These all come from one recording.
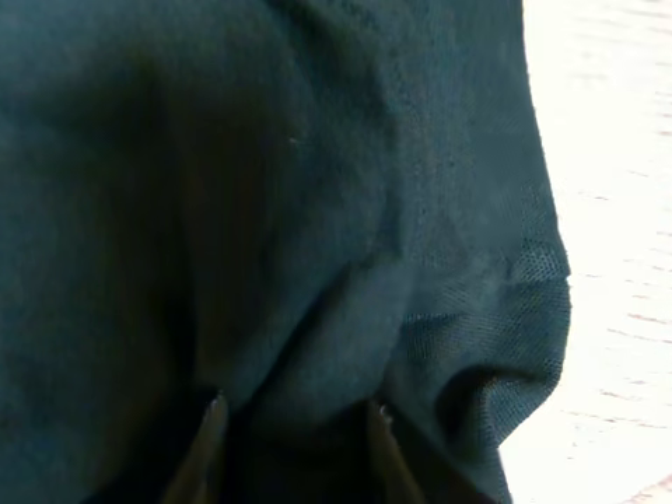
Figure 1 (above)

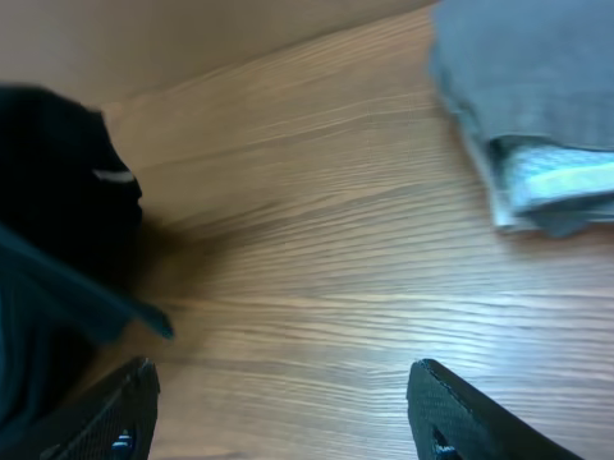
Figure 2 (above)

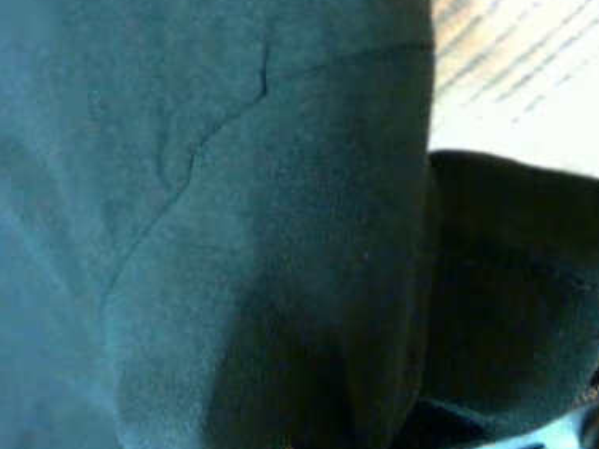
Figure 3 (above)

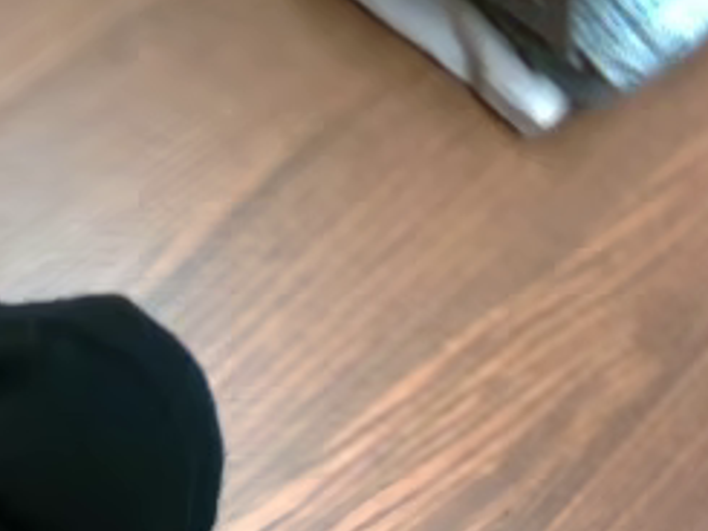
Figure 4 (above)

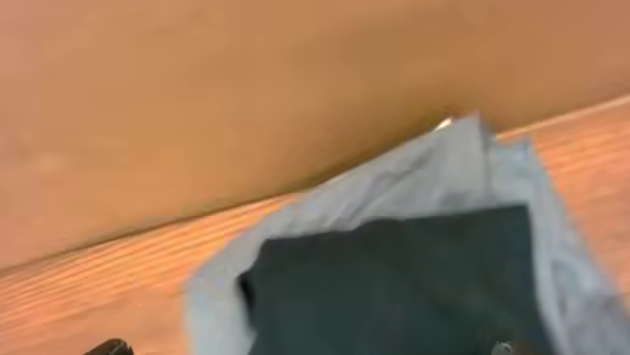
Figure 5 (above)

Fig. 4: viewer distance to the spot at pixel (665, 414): 0.491m
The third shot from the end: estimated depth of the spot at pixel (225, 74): 0.198m
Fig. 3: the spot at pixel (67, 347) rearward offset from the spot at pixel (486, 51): 0.098m
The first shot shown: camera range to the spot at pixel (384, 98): 0.098m
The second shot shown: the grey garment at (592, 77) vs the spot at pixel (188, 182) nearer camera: the grey garment at (592, 77)
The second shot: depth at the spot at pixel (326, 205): 0.490m
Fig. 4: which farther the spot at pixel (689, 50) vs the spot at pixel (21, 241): the spot at pixel (689, 50)
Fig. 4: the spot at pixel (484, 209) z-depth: 0.488m
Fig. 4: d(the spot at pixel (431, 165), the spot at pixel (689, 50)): 0.168m
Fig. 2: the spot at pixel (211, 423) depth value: 0.448m
